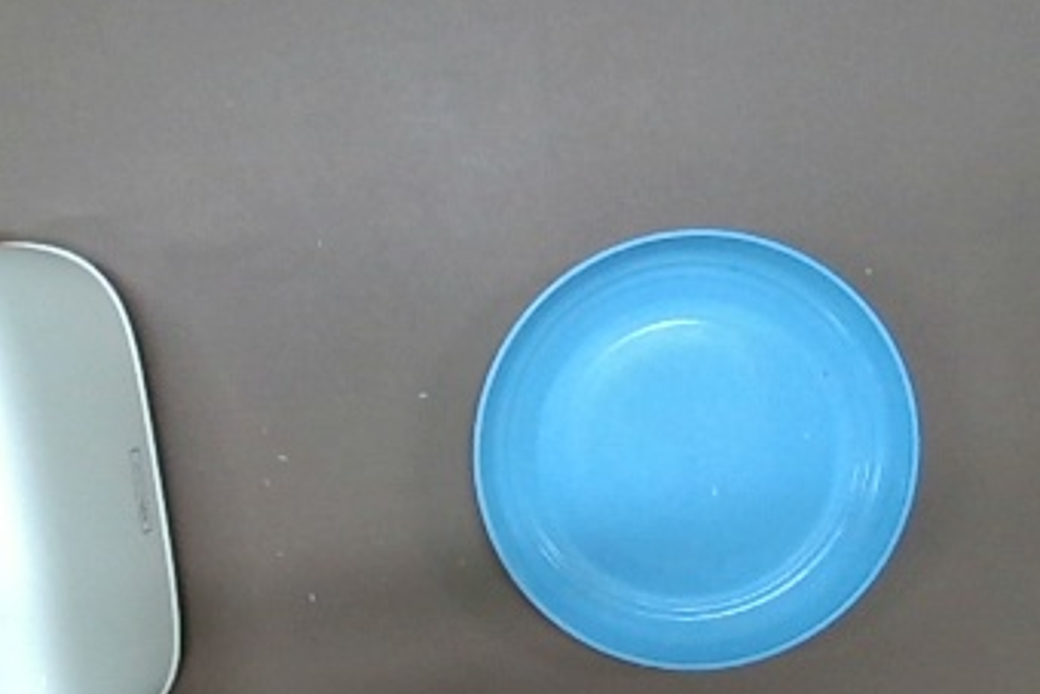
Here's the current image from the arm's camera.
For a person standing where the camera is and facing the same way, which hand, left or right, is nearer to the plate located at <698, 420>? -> right
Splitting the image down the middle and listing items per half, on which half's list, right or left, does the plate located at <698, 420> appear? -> right
